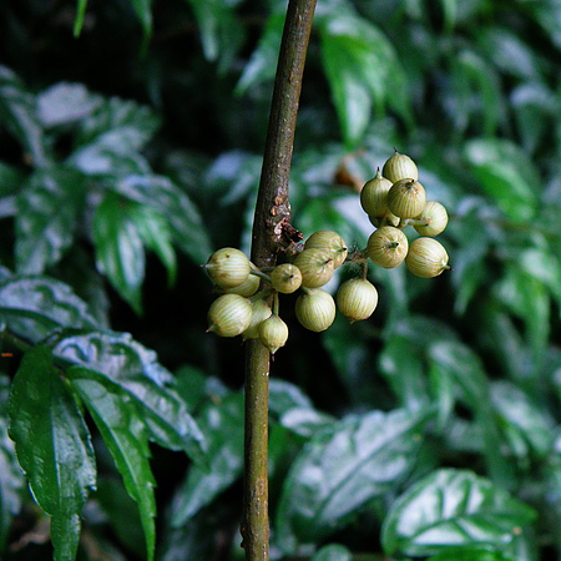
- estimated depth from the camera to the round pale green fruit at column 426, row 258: 231 mm
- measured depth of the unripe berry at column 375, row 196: 233 mm
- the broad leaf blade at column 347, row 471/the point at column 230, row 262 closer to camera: The point at column 230, row 262
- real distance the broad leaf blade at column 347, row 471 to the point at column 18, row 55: 237 mm
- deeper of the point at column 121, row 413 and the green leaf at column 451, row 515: The green leaf at column 451, row 515
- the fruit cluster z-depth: 218 mm
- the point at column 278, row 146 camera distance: 220 mm
